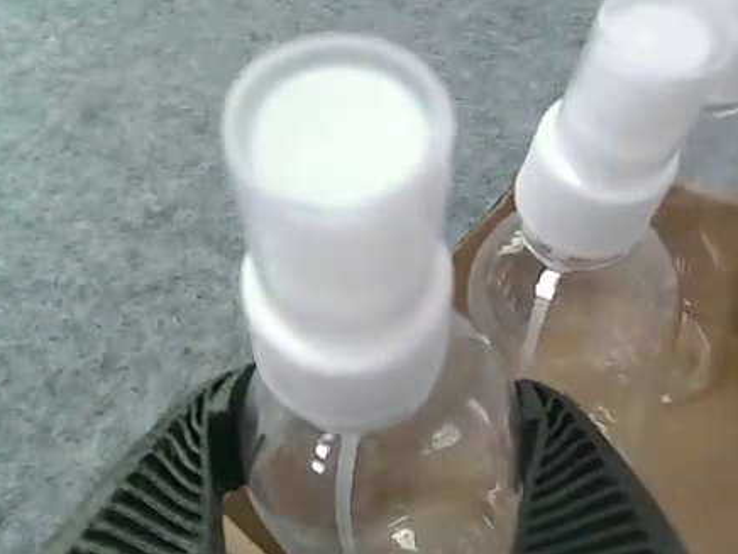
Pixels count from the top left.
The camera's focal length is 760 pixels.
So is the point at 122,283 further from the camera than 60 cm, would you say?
No
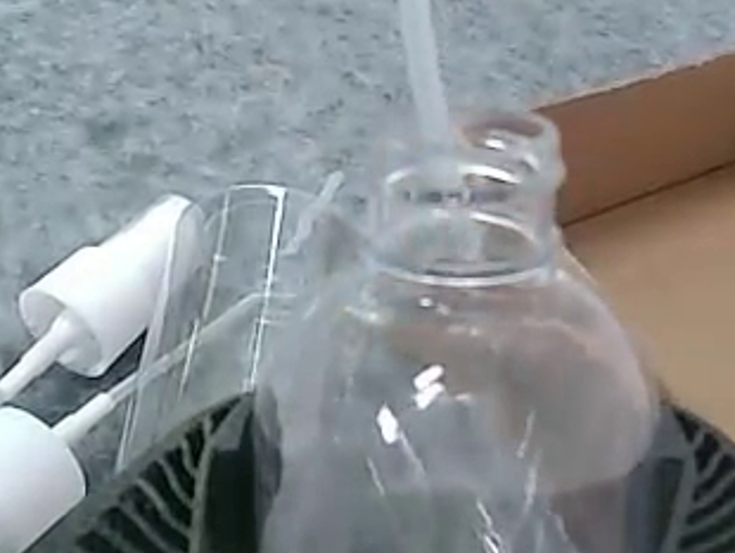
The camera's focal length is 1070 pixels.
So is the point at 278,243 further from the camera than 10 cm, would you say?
Yes
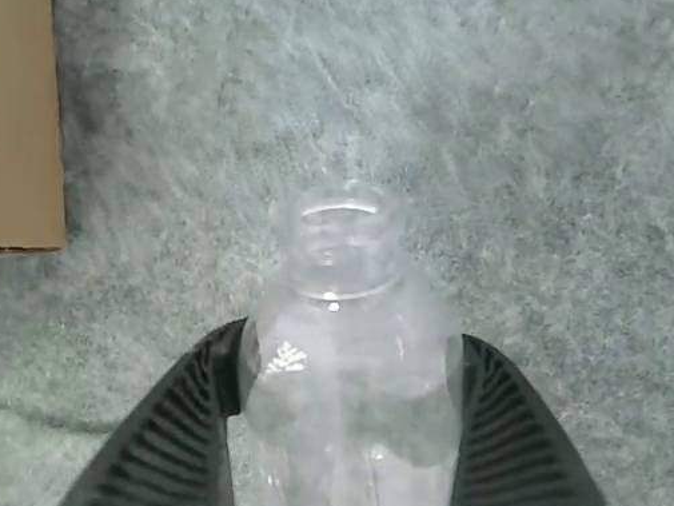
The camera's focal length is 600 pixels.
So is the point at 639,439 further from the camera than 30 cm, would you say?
No
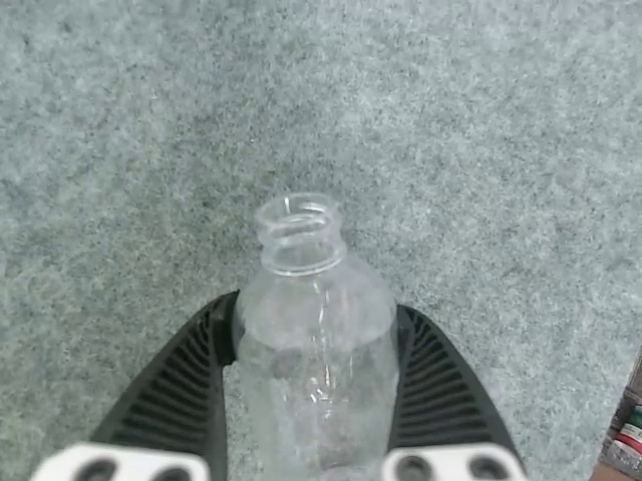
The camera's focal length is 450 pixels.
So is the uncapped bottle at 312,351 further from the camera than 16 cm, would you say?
No
